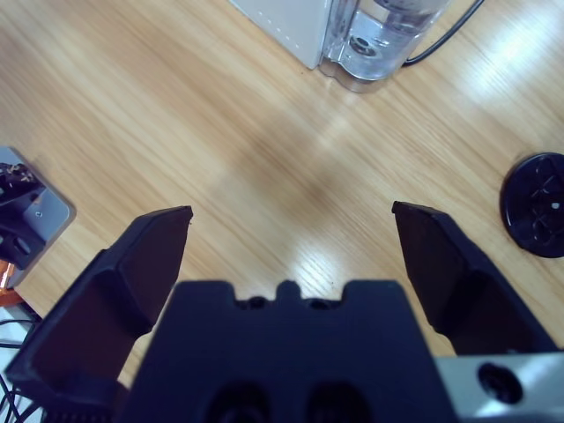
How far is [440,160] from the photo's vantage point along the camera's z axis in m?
0.276

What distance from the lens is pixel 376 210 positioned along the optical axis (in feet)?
0.900

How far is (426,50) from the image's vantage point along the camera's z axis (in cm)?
27.5

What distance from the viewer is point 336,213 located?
0.274 metres

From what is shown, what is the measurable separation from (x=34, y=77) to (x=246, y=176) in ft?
0.837

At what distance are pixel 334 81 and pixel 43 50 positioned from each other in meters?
0.317

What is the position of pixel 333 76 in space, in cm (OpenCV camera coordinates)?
(4.6, -15.2, 27.1)

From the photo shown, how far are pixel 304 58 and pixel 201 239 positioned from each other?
21.1 centimetres

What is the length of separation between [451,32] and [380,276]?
27.1 centimetres

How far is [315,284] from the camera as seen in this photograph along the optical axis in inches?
10.73

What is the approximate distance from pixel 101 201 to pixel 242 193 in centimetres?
14.6

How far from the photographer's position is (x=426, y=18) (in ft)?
0.588

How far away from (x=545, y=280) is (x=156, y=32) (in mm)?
494

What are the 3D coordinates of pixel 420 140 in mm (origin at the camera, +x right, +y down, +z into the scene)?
(139, -87, 276)

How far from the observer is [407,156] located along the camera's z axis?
27.5cm

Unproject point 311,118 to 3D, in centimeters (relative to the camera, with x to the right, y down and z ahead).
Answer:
(2.4, -11.0, 27.4)

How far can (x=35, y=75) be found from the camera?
27.1 centimetres

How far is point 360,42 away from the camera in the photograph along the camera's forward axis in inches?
8.29
